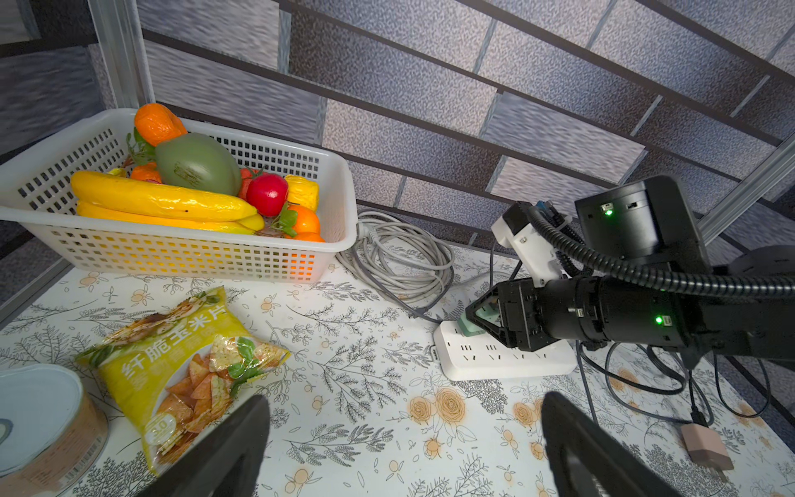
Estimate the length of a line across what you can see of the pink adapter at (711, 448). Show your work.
True span ≈ 5.0 cm
Edges: (692, 459), (723, 443)
Apparent span = √((723 - 692)² + (459 - 443)²) = 35 px
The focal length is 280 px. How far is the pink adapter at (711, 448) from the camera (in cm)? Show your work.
Distance from the camera = focal length · true span / apparent span = 280 · 5.0 / 35 = 40.0 cm
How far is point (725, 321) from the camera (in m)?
0.18
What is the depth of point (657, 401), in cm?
46.4
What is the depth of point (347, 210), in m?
0.40
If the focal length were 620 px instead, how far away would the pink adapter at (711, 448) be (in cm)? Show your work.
Distance from the camera = focal length · true span / apparent span = 620 · 5.0 / 35 = 88.6 cm
